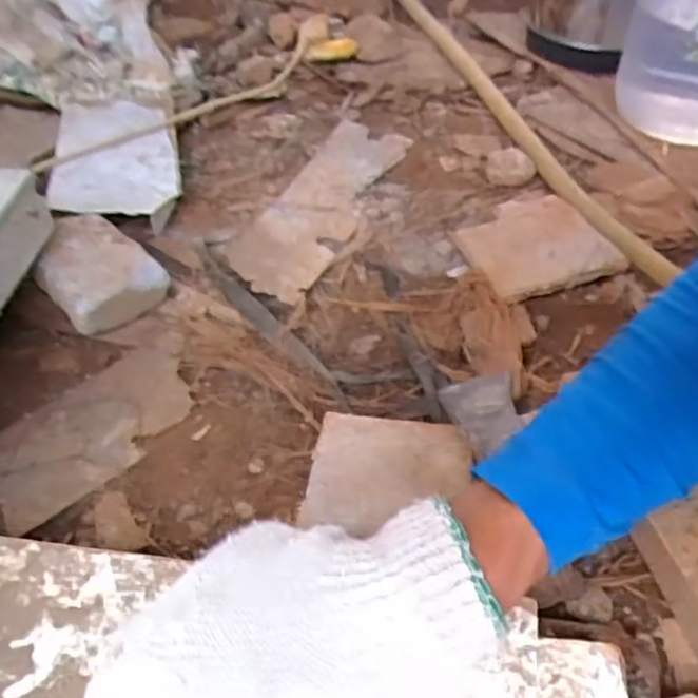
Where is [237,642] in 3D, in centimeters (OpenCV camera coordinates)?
(-3.8, 10.1, 24.3)

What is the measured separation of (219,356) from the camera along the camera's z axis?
0.540 meters

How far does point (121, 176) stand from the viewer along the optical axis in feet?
2.163

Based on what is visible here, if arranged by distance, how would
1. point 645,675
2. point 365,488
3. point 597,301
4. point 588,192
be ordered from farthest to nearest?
point 588,192 → point 597,301 → point 365,488 → point 645,675

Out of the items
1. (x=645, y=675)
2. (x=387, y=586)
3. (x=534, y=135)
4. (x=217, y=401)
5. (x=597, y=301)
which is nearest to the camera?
(x=387, y=586)

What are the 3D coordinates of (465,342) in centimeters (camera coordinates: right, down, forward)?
(8.9, -0.5, 54.1)

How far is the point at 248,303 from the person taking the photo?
56.8 cm

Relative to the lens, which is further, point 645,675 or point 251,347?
point 251,347

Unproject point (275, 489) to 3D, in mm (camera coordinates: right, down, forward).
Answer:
(-49, 94, 474)

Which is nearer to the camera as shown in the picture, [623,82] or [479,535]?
[479,535]

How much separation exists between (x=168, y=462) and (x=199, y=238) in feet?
0.720

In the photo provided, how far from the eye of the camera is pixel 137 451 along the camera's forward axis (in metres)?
0.492

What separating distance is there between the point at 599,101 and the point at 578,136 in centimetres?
6.9

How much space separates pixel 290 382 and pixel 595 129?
0.418 metres

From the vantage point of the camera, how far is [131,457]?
0.489 metres

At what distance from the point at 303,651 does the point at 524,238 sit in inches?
17.83

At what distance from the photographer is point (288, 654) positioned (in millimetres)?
242

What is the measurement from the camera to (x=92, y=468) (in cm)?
48.0

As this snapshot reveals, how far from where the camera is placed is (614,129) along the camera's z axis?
70.1cm

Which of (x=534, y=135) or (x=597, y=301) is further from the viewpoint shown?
(x=534, y=135)

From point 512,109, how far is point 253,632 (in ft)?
2.117

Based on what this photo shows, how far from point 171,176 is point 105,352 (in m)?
0.207

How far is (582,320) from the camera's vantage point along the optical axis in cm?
56.5
